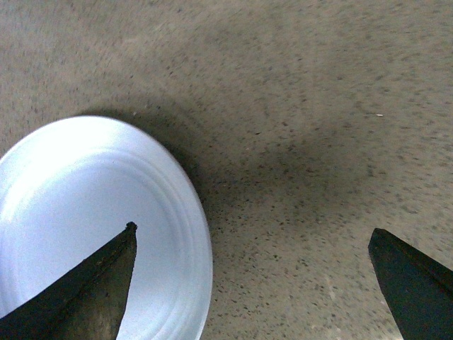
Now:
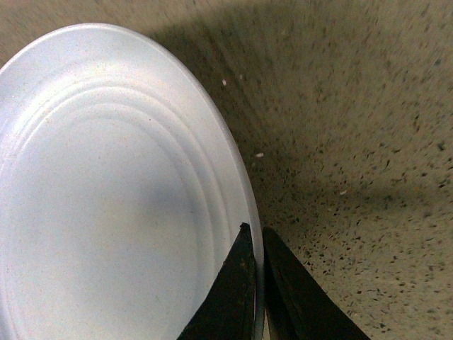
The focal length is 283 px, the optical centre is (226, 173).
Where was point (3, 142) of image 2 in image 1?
out of view
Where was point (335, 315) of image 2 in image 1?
on the gripper
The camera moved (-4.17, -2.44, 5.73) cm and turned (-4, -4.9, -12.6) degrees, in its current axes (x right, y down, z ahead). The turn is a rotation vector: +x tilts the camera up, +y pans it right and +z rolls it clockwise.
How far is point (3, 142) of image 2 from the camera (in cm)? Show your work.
Same point in image 1: out of view, so can't triangulate
Depth: about 17.9 cm
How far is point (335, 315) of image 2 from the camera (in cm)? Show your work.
Same point in image 1: it moves with the camera, so can't triangulate
Depth: about 6.3 cm
